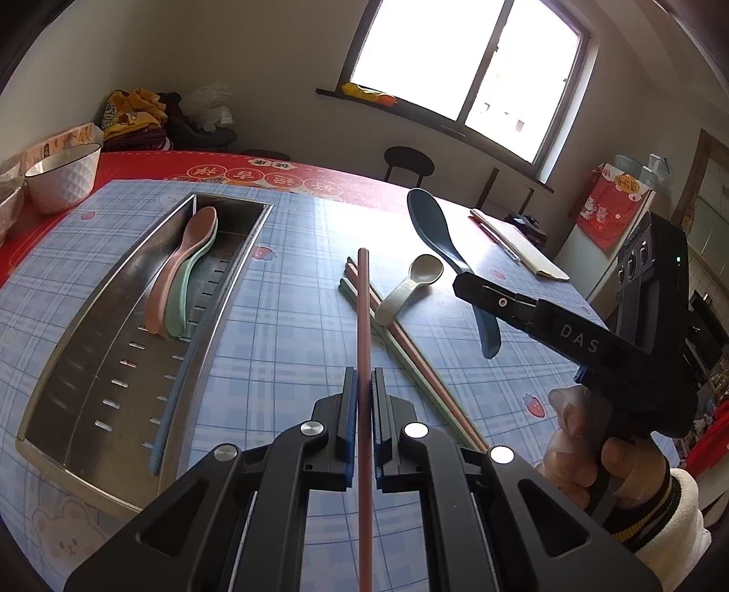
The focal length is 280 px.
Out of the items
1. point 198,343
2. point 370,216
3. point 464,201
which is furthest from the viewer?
point 464,201

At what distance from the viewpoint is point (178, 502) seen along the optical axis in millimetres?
44

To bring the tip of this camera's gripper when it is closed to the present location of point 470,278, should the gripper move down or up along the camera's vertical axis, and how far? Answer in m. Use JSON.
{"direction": "up", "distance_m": 0.050}

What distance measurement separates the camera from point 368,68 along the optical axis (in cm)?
101.6

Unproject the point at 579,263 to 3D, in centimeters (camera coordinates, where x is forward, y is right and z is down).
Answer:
(144.6, 144.5, -26.4)

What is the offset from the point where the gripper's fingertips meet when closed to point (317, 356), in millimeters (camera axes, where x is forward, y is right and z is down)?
(63, -31, 3)

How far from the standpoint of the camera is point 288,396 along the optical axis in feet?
0.53

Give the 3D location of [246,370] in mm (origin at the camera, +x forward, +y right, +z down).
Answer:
(165, -74, 43)

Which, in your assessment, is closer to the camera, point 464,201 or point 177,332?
point 177,332

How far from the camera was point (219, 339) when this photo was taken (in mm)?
172

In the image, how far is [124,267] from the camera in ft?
0.47

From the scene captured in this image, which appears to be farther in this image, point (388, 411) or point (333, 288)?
point (333, 288)

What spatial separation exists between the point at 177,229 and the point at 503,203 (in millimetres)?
1732

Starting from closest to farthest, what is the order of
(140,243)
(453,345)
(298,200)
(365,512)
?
(365,512), (140,243), (453,345), (298,200)

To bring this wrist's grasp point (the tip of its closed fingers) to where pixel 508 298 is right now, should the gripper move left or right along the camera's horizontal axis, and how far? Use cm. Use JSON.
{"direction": "right", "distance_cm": 8.4}

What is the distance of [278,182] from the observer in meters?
0.43

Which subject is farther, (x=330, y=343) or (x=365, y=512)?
(x=330, y=343)

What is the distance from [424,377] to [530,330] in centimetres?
10.3

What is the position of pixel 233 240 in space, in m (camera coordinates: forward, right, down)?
(0.265, -0.133, -0.065)

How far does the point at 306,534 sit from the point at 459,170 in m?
1.58

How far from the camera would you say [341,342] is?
21.1cm

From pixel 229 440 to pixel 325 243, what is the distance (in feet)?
0.78

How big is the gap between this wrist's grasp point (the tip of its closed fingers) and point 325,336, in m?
0.08

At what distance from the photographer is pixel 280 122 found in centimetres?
102.3

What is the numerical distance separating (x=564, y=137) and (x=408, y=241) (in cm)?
178.2

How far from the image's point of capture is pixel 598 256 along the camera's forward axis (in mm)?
1289

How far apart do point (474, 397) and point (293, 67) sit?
1.34m
